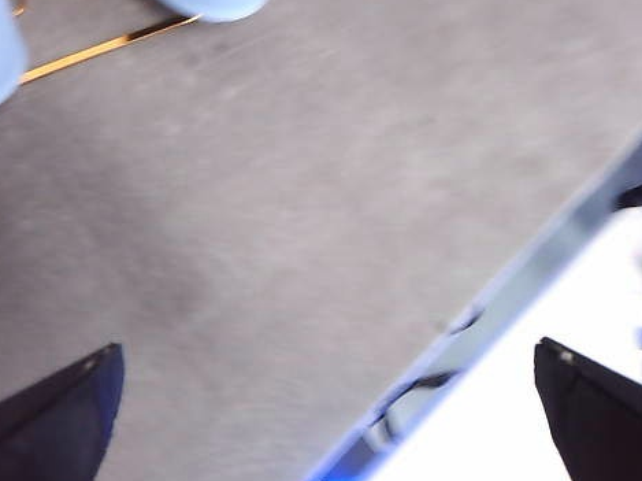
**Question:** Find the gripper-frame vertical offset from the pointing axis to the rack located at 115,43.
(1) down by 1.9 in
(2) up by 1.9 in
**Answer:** (2)

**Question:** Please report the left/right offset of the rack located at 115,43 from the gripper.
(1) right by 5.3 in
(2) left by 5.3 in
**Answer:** (2)

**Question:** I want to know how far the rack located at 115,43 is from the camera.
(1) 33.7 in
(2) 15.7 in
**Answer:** (2)

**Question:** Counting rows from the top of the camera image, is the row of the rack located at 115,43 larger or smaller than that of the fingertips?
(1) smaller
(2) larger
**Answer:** (1)

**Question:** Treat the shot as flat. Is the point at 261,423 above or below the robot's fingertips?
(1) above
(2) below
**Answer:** (2)

